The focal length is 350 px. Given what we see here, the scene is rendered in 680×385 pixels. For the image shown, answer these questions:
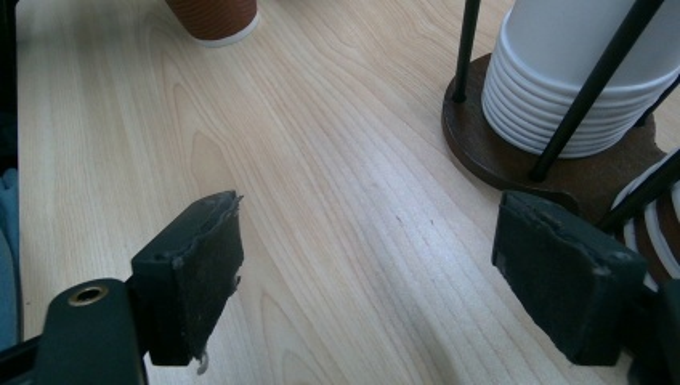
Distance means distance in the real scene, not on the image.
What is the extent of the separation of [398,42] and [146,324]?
250mm

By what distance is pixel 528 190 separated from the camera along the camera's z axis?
0.577 ft

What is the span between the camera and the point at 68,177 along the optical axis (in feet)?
0.78

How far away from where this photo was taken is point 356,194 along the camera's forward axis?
0.654 feet

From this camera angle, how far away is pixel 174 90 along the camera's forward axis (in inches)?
10.51

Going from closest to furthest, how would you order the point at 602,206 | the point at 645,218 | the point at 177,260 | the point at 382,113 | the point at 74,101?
the point at 177,260 → the point at 645,218 → the point at 602,206 → the point at 382,113 → the point at 74,101

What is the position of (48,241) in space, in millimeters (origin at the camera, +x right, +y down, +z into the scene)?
(-179, 30, 214)

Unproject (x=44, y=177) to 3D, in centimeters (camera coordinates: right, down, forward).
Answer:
(-20.6, -1.0, 24.2)

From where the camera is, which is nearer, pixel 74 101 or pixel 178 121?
pixel 178 121

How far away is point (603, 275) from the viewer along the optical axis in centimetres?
6.2

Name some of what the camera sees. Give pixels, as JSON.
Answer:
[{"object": "wire holder", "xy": [515, 153]}]

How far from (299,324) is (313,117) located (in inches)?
5.15

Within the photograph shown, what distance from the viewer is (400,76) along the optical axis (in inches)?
9.48

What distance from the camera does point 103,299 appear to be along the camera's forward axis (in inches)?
2.45

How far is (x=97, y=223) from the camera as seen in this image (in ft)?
0.70

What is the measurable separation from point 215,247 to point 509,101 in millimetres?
156

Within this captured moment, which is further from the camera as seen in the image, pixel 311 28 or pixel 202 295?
pixel 311 28

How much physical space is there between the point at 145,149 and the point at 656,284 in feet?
0.92
